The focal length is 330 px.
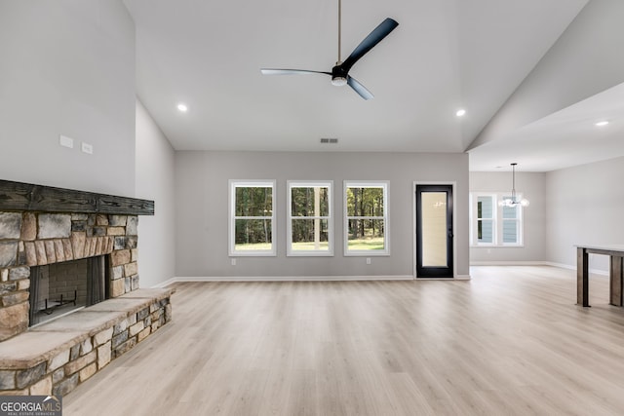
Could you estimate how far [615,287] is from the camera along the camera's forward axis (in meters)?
4.68

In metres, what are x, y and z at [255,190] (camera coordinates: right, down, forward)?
(-1.18, -0.37, 6.87)

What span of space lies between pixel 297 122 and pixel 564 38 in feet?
12.6

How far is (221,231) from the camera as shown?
6.64 meters

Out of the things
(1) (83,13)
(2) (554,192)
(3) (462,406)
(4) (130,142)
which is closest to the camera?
(3) (462,406)

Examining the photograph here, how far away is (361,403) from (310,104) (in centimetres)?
443

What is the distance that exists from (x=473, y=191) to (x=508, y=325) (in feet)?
19.6

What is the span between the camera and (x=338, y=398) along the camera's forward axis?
2.24m

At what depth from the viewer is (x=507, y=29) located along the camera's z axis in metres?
4.05

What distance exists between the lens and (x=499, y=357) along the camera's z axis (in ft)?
9.56

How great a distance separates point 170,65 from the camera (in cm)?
455

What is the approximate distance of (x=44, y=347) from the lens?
2.12 metres

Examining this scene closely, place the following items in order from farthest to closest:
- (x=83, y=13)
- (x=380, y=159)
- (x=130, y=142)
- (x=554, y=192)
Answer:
1. (x=554, y=192)
2. (x=380, y=159)
3. (x=130, y=142)
4. (x=83, y=13)

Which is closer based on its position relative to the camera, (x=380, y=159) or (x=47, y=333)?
(x=47, y=333)

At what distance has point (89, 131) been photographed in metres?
3.13

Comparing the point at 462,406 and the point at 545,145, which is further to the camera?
the point at 545,145

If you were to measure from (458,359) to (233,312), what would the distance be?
9.11ft

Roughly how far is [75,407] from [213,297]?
306cm

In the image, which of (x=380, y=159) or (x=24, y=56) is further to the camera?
(x=380, y=159)

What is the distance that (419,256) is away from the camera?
6844 mm

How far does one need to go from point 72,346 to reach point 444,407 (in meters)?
2.59

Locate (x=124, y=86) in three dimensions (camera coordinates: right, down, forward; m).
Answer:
(-2.19, -1.42, 3.81)

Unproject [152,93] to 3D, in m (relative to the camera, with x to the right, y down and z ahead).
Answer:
(-2.46, -1.78, 5.04)
